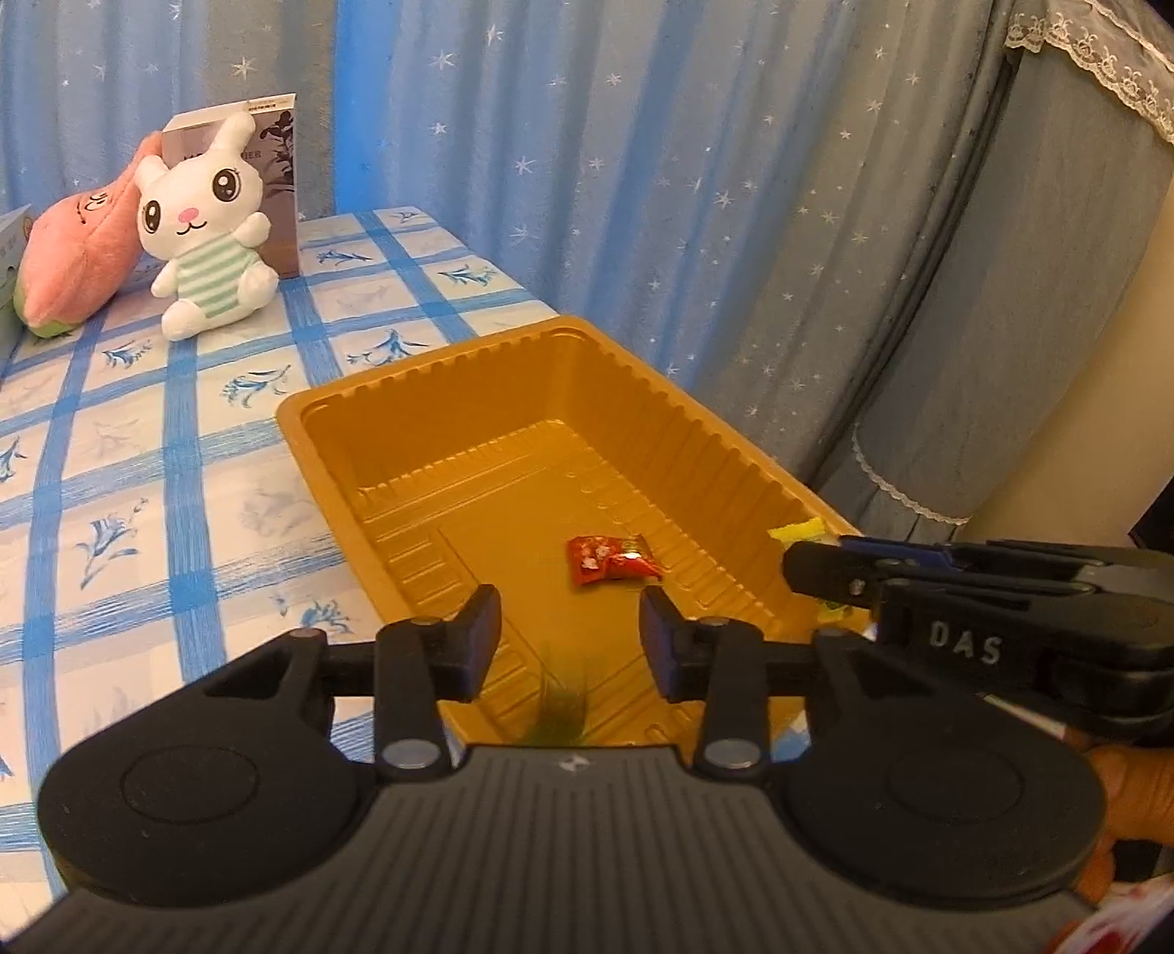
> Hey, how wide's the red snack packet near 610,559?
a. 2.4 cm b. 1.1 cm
a.
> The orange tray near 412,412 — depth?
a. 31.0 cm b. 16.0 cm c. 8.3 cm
a.
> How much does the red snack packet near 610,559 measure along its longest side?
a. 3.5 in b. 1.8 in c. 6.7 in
b.
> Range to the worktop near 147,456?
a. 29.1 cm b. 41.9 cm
a.
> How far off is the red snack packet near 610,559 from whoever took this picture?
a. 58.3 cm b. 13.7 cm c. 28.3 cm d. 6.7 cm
c.
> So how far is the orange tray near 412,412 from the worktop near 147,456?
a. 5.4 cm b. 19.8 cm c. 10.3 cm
b.
